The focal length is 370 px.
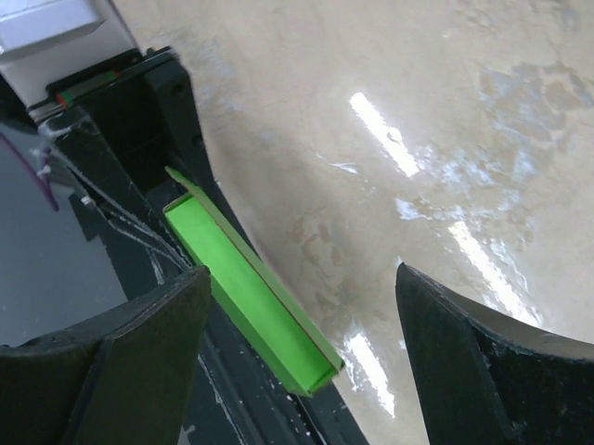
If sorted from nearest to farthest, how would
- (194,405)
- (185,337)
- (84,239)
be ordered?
(185,337)
(194,405)
(84,239)

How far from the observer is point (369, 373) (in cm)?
31.7

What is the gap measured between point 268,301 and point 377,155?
7.99 inches

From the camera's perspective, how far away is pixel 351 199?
0.342 metres

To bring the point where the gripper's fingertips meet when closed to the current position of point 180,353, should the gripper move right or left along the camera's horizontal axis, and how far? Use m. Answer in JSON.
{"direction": "left", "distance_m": 0.038}

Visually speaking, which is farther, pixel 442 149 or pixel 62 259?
pixel 62 259

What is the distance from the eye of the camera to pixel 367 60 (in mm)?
356

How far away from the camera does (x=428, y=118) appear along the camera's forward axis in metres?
0.331

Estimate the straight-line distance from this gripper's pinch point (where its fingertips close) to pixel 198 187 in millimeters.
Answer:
99

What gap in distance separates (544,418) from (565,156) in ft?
1.002

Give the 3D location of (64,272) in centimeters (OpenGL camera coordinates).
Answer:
(-28.0, -5.1, -42.1)

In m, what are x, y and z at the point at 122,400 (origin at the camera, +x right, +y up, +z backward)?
(-0.040, -0.038, -0.079)

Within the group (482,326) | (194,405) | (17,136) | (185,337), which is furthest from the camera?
(17,136)

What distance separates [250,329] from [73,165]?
0.400 feet

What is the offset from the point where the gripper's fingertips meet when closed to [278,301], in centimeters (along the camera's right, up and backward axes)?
(-1.2, -2.1, -4.2)

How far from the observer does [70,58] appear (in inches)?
6.37

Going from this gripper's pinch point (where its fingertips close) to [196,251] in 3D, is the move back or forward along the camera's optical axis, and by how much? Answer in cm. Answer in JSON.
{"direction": "forward", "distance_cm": 4.9}

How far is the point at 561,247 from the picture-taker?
0.287 metres

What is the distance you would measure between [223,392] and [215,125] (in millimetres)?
275

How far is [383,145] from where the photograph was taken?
0.340 metres

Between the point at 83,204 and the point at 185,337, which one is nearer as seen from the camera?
the point at 185,337

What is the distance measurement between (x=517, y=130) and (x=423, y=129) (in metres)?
0.077

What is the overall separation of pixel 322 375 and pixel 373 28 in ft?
1.083

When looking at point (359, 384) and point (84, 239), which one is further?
point (84, 239)

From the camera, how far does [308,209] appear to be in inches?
13.93

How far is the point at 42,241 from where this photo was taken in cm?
43.9

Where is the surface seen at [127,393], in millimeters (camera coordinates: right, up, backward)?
(-40, -37, -81)
